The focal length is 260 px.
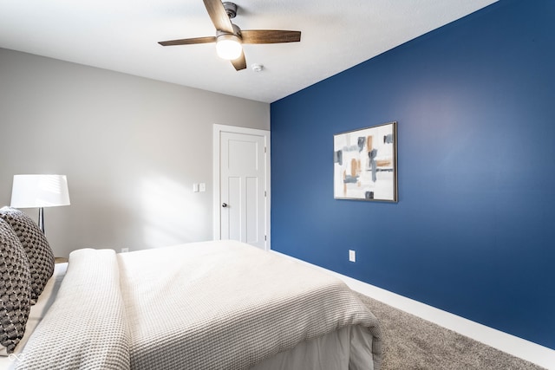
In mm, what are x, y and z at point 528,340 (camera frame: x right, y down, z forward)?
(1661, 1027, 1736)

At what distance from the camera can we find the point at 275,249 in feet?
13.6

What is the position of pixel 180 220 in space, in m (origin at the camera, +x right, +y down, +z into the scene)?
(-1.25, 0.46, 3.40)

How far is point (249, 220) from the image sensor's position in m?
4.02

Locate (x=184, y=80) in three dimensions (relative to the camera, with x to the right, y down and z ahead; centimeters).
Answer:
(-115, -130, 325)

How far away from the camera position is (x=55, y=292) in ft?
4.31

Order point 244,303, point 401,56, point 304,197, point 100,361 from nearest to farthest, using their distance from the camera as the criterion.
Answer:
point 100,361 < point 244,303 < point 401,56 < point 304,197

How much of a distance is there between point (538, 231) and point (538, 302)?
1.50 feet

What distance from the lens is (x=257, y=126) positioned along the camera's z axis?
410 centimetres

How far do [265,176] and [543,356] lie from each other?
11.1 ft

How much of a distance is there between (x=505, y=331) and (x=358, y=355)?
122cm

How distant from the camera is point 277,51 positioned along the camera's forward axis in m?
2.56

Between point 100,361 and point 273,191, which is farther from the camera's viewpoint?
point 273,191

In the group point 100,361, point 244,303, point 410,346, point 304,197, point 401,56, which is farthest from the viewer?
point 304,197

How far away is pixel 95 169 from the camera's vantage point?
9.50 feet

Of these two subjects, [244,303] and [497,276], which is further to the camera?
[497,276]

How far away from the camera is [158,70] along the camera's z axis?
2973 mm

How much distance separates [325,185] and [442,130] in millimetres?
1411

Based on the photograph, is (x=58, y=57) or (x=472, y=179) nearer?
(x=472, y=179)

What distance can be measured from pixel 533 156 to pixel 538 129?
0.17m

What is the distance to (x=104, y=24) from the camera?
2119mm

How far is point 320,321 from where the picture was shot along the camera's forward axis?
1260mm

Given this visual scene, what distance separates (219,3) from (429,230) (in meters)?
2.30
